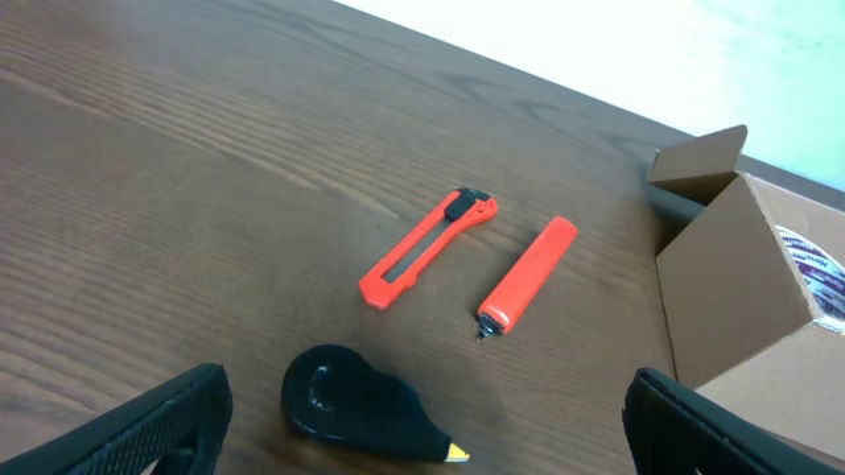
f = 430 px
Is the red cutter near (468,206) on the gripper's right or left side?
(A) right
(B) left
(A) right
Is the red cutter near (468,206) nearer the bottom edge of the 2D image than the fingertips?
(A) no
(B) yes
(A) no
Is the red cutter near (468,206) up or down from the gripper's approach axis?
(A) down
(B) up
(A) down
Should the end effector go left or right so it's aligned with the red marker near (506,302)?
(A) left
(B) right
(B) right
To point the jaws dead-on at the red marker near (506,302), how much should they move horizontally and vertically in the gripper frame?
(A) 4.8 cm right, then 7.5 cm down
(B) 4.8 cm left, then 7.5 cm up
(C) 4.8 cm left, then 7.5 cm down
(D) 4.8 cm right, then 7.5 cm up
(A) 4.8 cm right, then 7.5 cm down
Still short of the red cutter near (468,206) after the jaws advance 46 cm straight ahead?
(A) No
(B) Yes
(A) No
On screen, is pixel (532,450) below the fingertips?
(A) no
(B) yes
(B) yes
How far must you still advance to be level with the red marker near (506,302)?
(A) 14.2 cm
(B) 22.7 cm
(A) 14.2 cm
